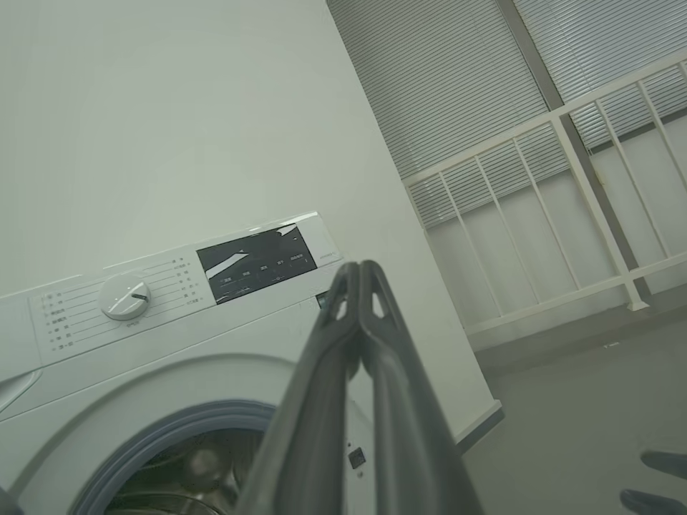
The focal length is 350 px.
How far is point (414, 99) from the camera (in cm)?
174.9
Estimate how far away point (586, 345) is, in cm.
168.3
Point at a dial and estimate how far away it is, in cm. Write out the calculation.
Location: (125, 298)
Opposite edges: (124, 274), (124, 320)
Apparent span = 320 - 274 = 46 px
Actual span ≈ 5.7 cm
Distance = focal length × actual span / apparent span = 350 × 5.7 / 46 = 43.4 cm
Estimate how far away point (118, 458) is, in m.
0.401
